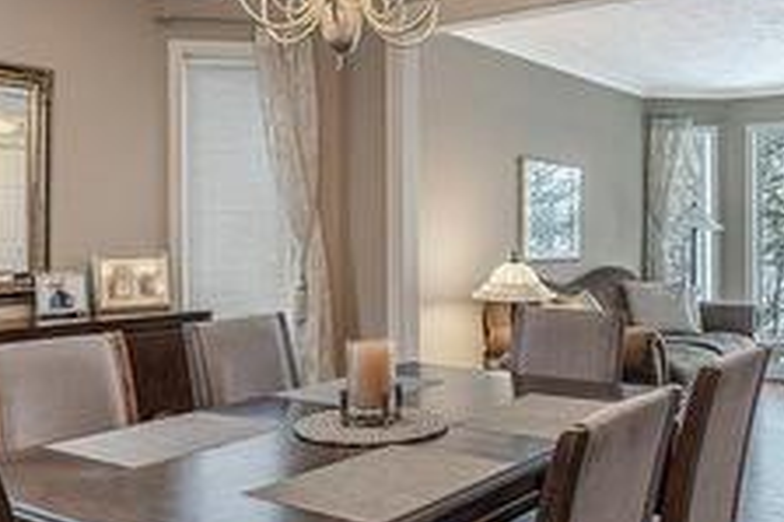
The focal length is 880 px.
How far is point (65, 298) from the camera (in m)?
3.451
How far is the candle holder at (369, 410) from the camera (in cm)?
216.6
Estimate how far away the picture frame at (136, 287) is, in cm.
366.4
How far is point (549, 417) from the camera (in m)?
2.281
